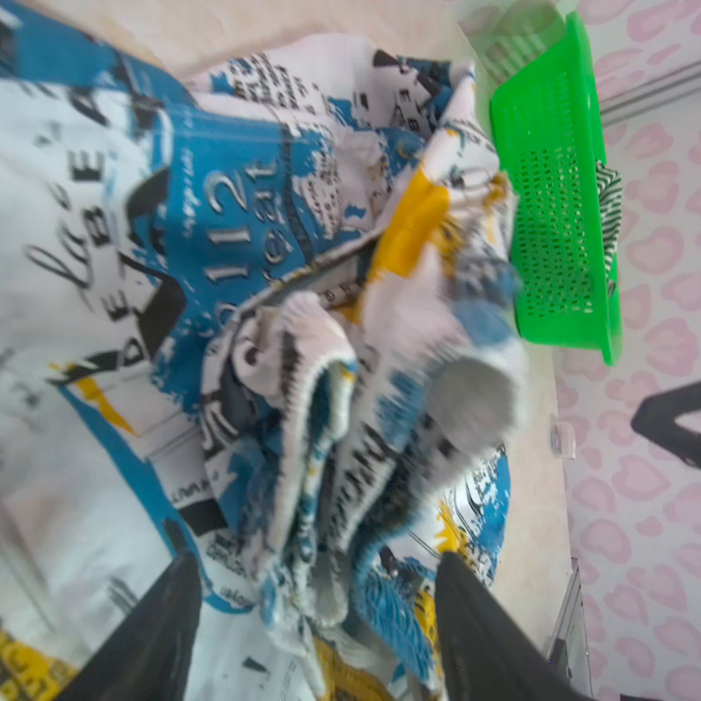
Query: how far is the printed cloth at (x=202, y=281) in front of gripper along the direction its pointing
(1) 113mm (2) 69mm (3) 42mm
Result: 2
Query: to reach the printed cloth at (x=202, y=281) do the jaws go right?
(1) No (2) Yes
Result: 1
